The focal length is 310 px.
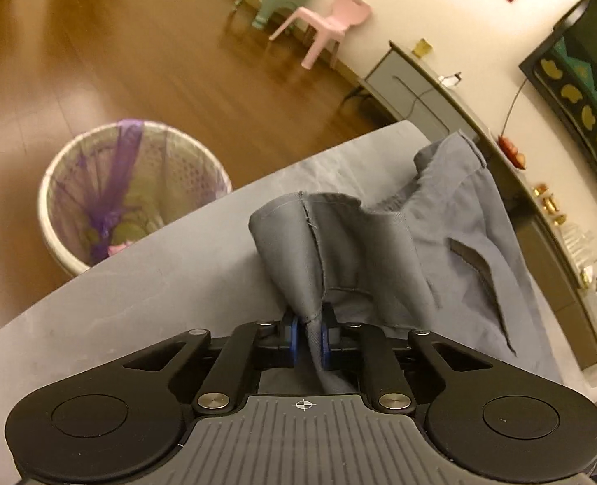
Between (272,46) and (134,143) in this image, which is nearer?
(134,143)

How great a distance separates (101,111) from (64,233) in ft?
2.053

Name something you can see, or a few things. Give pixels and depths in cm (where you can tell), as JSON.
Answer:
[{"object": "floor", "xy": [136, 65], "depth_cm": 92.7}, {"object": "garment", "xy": [383, 246]}, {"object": "table", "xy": [144, 295], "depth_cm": 13.6}, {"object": "wastebasket", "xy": [54, 213], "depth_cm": 30.4}]

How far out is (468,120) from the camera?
50.01 inches

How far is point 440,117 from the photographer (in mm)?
1352

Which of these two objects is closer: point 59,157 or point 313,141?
point 59,157

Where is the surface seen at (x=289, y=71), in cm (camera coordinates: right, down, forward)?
(-5.7, -94.2, 150.2)

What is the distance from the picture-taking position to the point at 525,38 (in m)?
1.087

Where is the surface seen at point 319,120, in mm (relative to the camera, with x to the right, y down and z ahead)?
(93, -563, 1341)

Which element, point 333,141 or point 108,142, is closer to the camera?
point 108,142

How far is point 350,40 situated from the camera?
1757 millimetres

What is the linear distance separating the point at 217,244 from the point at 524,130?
1926 mm

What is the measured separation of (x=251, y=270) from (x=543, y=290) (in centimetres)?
181.2

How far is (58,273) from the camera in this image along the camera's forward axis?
496mm

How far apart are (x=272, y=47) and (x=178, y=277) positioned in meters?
1.886

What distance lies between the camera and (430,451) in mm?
49

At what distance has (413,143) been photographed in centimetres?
45.1

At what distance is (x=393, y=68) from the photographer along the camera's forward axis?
1.377 meters
